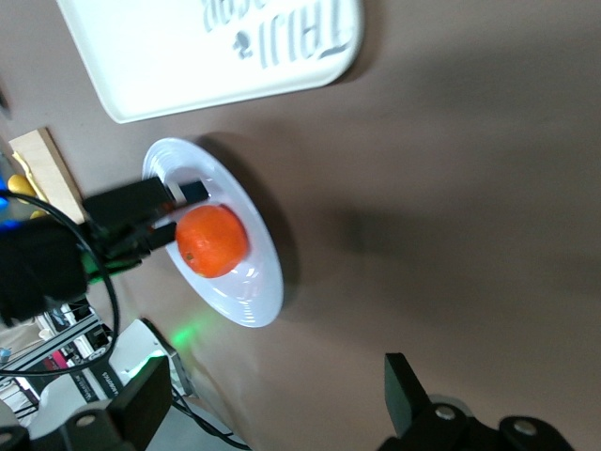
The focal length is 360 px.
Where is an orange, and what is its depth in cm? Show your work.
Location: (213, 241)
Endpoints: (192, 210), (231, 269)
Size in the image = sqrt((231 - 192)^2 + (269 - 210)^2) = 71 px
Real size ≈ 7.2 cm
Distance = focal length * real size / size in the image = 360 * 7.2 / 71 = 36.5 cm
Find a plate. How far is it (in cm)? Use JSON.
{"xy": [254, 290], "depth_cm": 38.6}
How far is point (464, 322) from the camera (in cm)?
25.2
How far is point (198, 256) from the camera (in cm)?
35.3
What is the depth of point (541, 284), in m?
0.205
